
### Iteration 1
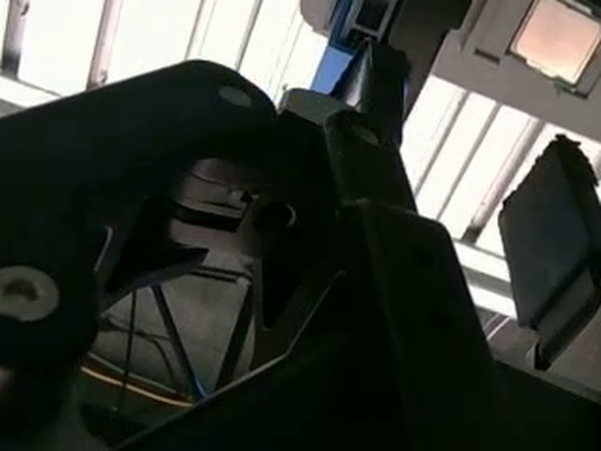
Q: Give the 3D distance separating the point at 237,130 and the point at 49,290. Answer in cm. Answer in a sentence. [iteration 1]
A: The distance is about 3.8 centimeters.
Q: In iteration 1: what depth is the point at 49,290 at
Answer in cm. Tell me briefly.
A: Somewhere near 7.1 centimeters.

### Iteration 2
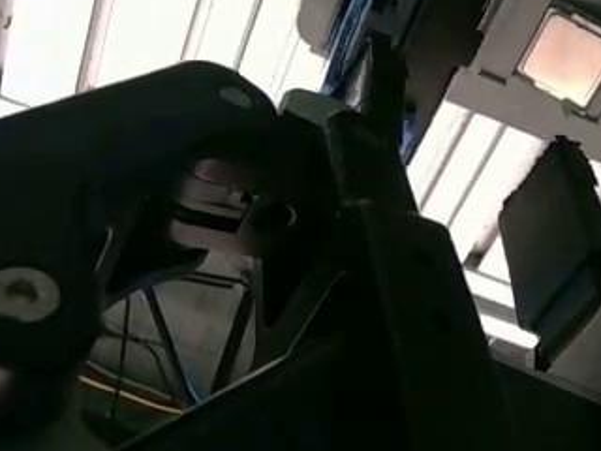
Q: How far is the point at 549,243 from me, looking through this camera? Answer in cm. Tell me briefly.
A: Roughly 13.0 centimeters from the viewpoint.
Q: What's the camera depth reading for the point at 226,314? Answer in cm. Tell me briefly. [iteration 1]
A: About 157.7 centimeters.
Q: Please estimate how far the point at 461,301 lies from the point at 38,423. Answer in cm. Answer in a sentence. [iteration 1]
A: My estimate is 4.3 centimeters.
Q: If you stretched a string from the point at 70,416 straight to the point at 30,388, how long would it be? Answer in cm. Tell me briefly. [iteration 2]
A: Close to 0.7 centimeters.
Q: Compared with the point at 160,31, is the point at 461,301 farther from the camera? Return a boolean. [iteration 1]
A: false
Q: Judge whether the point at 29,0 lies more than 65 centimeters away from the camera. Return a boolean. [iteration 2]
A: false
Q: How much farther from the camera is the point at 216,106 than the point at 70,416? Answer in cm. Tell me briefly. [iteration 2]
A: Roughly 3.3 centimeters.
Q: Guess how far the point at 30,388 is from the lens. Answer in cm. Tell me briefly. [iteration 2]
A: 6.6 centimeters or so.
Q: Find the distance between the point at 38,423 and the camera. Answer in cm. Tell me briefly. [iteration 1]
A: Estimated at 6.9 centimeters.
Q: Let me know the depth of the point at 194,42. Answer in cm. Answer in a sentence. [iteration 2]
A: I'd say 32.9 centimeters.
